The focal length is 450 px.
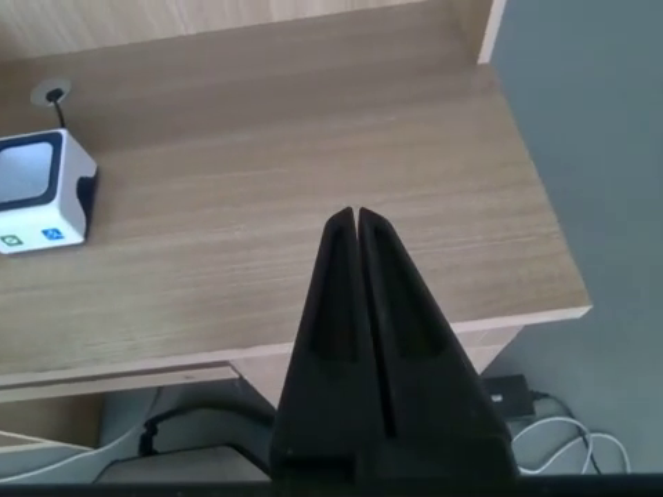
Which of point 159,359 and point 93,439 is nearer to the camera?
point 159,359

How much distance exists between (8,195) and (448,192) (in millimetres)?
440

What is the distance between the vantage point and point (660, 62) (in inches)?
58.60

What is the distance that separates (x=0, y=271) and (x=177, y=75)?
0.31m

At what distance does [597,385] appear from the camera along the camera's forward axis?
3.348ft

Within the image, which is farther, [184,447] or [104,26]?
[184,447]

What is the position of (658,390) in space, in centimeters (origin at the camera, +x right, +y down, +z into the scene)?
(71.5, 31.1, 101.4)

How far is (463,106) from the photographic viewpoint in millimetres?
533

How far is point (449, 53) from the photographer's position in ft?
1.87

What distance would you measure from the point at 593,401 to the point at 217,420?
827 mm

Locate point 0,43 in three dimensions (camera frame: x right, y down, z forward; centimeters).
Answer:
(-46.7, -29.0, 62.0)

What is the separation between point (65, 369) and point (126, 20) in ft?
1.58

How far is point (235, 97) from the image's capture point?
21.55 inches

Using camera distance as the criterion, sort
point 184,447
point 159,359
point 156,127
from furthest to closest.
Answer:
1. point 184,447
2. point 156,127
3. point 159,359

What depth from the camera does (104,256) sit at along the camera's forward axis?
0.45m

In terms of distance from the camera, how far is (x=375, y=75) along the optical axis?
557 mm

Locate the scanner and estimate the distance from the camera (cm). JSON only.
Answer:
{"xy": [25, 192], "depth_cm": 42.9}

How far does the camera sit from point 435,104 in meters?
0.54

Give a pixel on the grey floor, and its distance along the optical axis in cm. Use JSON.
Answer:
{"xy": [649, 180], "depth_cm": 127.9}
